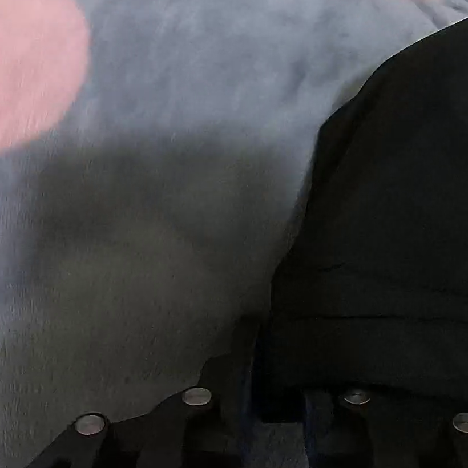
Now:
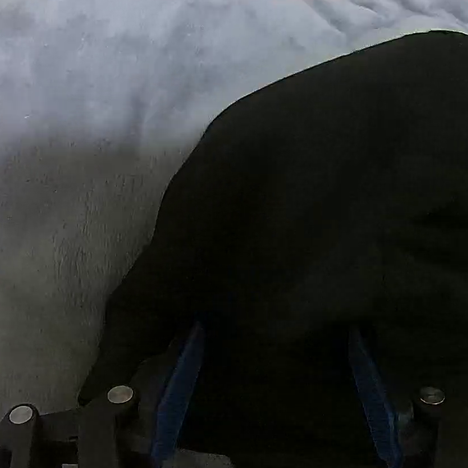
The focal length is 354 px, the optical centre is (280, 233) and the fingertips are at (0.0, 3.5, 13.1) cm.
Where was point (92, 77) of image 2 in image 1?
[258, 43]
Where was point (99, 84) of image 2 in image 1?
[264, 50]
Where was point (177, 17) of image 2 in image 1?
[323, 3]
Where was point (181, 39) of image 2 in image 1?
[327, 22]
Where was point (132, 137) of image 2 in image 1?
[295, 98]
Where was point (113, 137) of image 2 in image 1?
[279, 96]
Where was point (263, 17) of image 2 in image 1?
[387, 13]
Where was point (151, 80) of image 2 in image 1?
[309, 53]
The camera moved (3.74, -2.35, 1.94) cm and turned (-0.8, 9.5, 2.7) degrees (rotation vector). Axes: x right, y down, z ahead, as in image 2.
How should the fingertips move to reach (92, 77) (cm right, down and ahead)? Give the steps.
Match in image 1: (258, 43)
Lens distortion: too large to triangulate
Estimated depth ≈ 11.3 cm
Right of the camera ≈ -7.3 cm
Down from the camera ≈ -6.1 cm
Offset = (right, down, depth) - fingertips = (-7.3, -6.1, 11.3) - (0.0, 3.5, 13.1) = (-7.3, -9.6, -1.8) cm
Between the fingers? no
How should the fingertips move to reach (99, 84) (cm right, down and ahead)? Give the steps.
Match in image 1: (264, 50)
Lens distortion: too large to triangulate
Estimated depth ≈ 11.5 cm
Right of the camera ≈ -7.0 cm
Down from the camera ≈ -5.8 cm
Offset = (right, down, depth) - fingertips = (-7.0, -5.8, 11.5) - (0.0, 3.5, 13.1) = (-7.0, -9.3, -1.6) cm
Between the fingers? no
